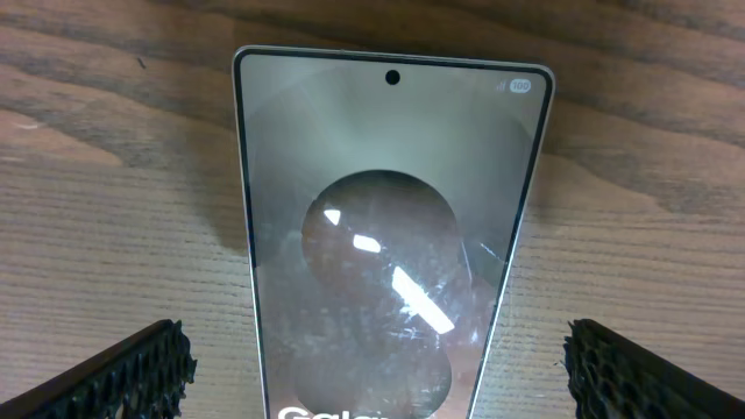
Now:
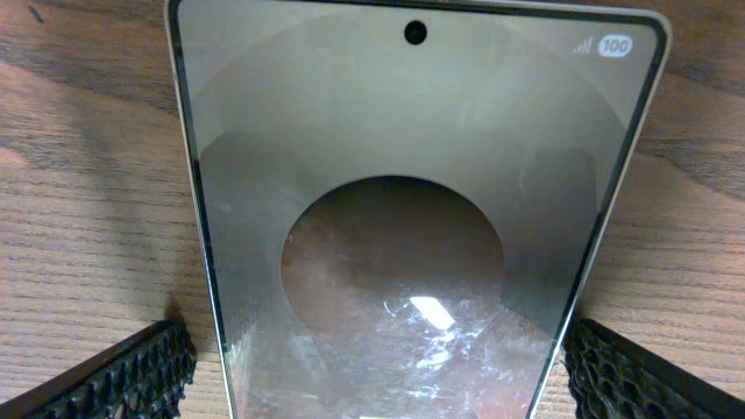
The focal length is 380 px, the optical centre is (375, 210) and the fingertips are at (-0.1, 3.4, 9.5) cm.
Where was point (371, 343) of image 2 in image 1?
[366, 295]
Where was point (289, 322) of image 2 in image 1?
[305, 279]
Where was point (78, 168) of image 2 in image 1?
[158, 166]
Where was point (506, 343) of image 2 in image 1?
[464, 294]
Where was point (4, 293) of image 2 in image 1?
[93, 260]
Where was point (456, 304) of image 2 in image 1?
[427, 263]
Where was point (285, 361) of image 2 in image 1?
[302, 311]
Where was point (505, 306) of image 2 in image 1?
[462, 265]
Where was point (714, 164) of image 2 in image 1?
[607, 163]
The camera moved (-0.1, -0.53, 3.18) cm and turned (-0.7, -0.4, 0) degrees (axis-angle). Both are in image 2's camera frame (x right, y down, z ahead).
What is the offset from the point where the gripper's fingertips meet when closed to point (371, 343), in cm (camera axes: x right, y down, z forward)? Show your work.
In image 1: (366, 295)
Lens distortion: small
With the camera's turn undone = (366, 295) rotated by (0.7, 0.4, 0) degrees = (369, 290)
Parallax in y = 290 - 343 = -53 px
Pixels from centre = 290 - 210 = 80 px
Depth = (focal length × move down - pixels from centre × move ahead) / parallax = (380 × (-0.53) - 80 × 3.18) / (-53) = (-201.4 - 254.4) / (-53) = -455.8 / (-53) = 8.6 cm
Right of the camera = (x - centre x) × depth / focal length = (371 - 375) × 8.6 / 380 = -0.1 cm
Down from the camera = (y - centre y) × depth / focal length = (343 - 210) × 8.6 / 380 = 3.0 cm
From the fingertips = (right, down, depth) - fingertips = (-0.1, 3.0, 8.6) - (-0.1, 3.4, 9.5) = (0.0, -0.4, -0.9) cm
Between the fingers? yes
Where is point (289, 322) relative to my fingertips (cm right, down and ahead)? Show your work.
In image 1: (305, 279)
Lens distortion: small
With the camera's turn undone = (305, 279) rotated by (0.7, 0.4, 0) degrees = (308, 274)
Parallax in y = 274 - 322 = -48 px
Pixels from centre = 274 - 210 = 64 px
Depth = (focal length × move down - pixels from centre × move ahead) / parallax = (380 × (-0.53) - 64 × 3.18) / (-48) = (-201.4 - 203.52) / (-48) = -404.92 / (-48) = 8.4 cm
Right of the camera = (x - centre x) × depth / focal length = (289 - 375) × 8.4 / 380 = -1.9 cm
Down from the camera = (y - centre y) × depth / focal length = (322 - 210) × 8.4 / 380 = 2.5 cm
From the fingertips = (right, down, depth) - fingertips = (-1.9, 2.5, 8.4) - (-0.1, 3.4, 9.5) = (-1.8, -0.9, -1.1) cm
Between the fingers? maybe
